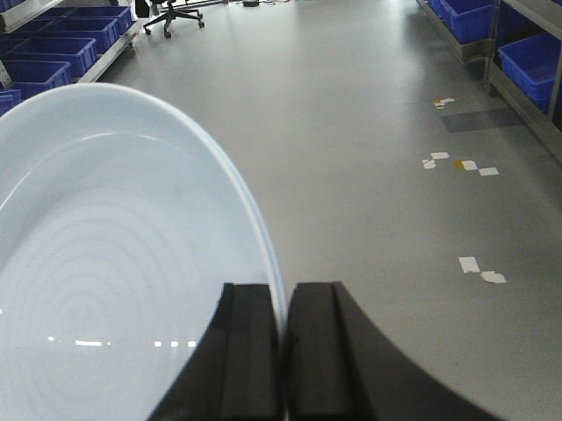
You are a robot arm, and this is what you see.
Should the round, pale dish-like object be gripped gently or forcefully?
Gently
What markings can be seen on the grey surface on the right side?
Small white and yellowish patches
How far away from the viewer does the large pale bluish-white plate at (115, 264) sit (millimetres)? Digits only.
172
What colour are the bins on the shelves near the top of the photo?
Dark blue
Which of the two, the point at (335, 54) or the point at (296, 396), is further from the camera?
point at (335, 54)
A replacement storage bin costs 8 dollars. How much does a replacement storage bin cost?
8 dollars
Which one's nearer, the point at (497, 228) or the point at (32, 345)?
point at (32, 345)
